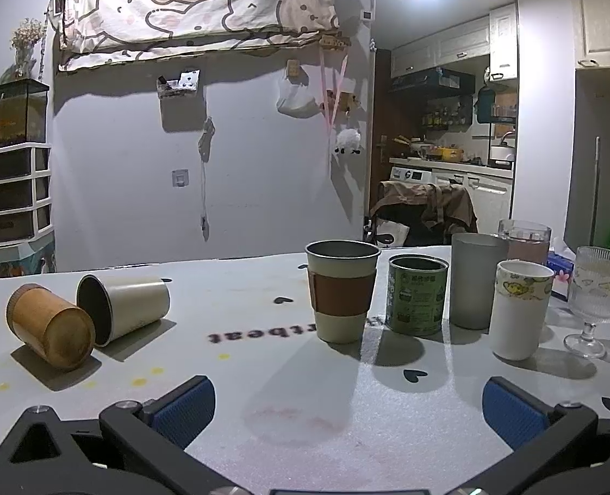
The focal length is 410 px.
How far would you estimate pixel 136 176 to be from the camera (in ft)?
4.122

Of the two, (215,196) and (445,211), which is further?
(445,211)

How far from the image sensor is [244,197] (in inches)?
53.79

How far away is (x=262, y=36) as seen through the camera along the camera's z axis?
1.213 metres

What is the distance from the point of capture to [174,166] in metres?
1.284

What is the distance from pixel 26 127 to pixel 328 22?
100.7cm

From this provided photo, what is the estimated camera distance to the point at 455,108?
10.396ft

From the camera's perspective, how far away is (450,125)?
3.272 metres

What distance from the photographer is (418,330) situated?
458 mm

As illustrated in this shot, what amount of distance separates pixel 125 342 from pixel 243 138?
3.288ft

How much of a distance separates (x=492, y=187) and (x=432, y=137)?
149.5 cm

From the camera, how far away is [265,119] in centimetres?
132.0

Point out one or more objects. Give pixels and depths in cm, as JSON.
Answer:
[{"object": "white cup", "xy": [521, 310], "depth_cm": 36.7}, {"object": "brown sleeve", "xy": [342, 291], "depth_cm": 41.9}, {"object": "white table", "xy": [252, 378], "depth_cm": 37.0}, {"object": "cream cup", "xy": [124, 308], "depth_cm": 42.1}, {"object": "green tin", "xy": [416, 294], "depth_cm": 44.8}, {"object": "wooden cup", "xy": [51, 327], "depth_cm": 34.2}]

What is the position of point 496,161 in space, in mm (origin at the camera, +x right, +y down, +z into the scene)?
(1141, -542, 2224)

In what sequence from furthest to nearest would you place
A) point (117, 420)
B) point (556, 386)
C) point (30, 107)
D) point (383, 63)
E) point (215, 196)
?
1. point (383, 63)
2. point (215, 196)
3. point (30, 107)
4. point (556, 386)
5. point (117, 420)

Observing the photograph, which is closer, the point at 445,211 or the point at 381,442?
the point at 381,442

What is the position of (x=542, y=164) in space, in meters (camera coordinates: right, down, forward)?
(1.209, -0.459, 1.813)

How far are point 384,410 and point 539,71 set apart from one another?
2.124 metres
